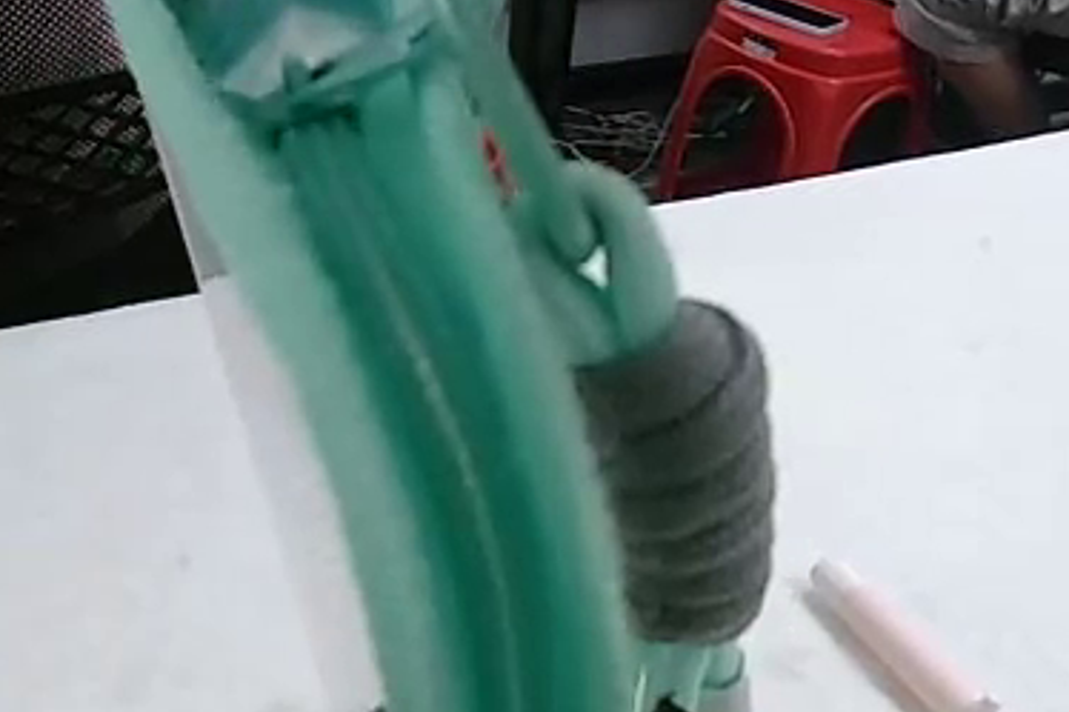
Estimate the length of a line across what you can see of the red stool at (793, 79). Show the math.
True size ≈ 39.4 cm
Opposite edges: (680, 100), (916, 58)
Size in pixels = √((916 - 680)² + (100 - 58)²) = 240 px
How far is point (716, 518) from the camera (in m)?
0.125
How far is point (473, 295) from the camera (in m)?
0.106
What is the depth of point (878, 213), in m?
0.591
